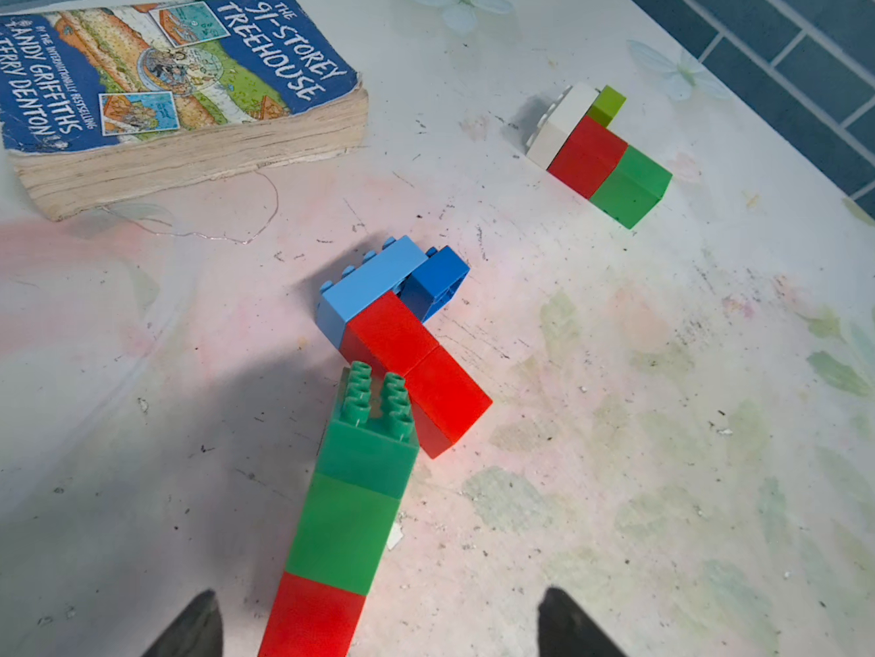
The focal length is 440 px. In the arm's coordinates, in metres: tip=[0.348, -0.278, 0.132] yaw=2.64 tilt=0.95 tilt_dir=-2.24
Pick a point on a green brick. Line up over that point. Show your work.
Green brick: pixel (347, 518)
Where the gripper would land: (339, 591)
Error right in the picture ≈ 0.000 m
Error up in the picture ≈ 0.019 m
Picture right, in the arm's axes = (cos(yaw), sin(yaw)) = (cos(2.64), sin(2.64)) = (-0.877, 0.481)
Picture up, in the arm's axes = (-sin(yaw), cos(yaw)) = (-0.481, -0.877)
Move = error right · picture right + error up · picture up = 0.000 · (-0.877, 0.481) + 0.019 · (-0.481, -0.877) = (-0.009, -0.017) m
Target = tip + move = (0.348, -0.278) + (-0.009, -0.017) = (0.339, -0.295) m
Distance to move = √((-0.009)² + (-0.017)²) = 0.019 m
Already lined up (within 0.02 m)? 0.019 < 0.02, so yes
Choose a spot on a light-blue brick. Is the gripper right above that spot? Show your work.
Light-blue brick: pixel (364, 282)
Where the gripper would land: (339, 591)
Error right in the picture ≈ 0.012 m
Error up in the picture ≈ 0.134 m
Picture right, in the arm's axes = (cos(yaw), sin(yaw)) = (cos(2.64), sin(2.64)) = (-0.877, 0.481)
Picture up, in the arm's axes = (-sin(yaw), cos(yaw)) = (-0.481, -0.877)
Move = error right · picture right + error up · picture up = 0.012 · (-0.877, 0.481) + 0.134 · (-0.481, -0.877) = (-0.075, -0.112) m
Target = tip + move = (0.348, -0.278) + (-0.075, -0.112) = (0.273, -0.390) m
Distance to move = √((-0.075)² + (-0.112)²) = 0.135 m
Lined up (within 0.02 m)? 0.135 ≥ 0.02, so no
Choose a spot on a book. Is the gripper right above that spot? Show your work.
Book: pixel (145, 98)
Where the gripper would land: (339, 591)
Error right in the picture ≈ -0.115 m
Error up in the picture ≈ 0.231 m
Picture right, in the arm's axes = (cos(yaw), sin(yaw)) = (cos(2.64), sin(2.64)) = (-0.877, 0.481)
Picture up, in the arm's axes = (-sin(yaw), cos(yaw)) = (-0.481, -0.877)
Move = error right · picture right + error up · picture up = -0.115 · (-0.877, 0.481) + 0.231 · (-0.481, -0.877) = (-0.010, -0.258) m
Target = tip + move = (0.348, -0.278) + (-0.010, -0.258) = (0.338, -0.536) m
Distance to move = √((-0.010)² + (-0.258)²) = 0.258 m
Lined up (within 0.02 m)? 0.258 ≥ 0.02, so no
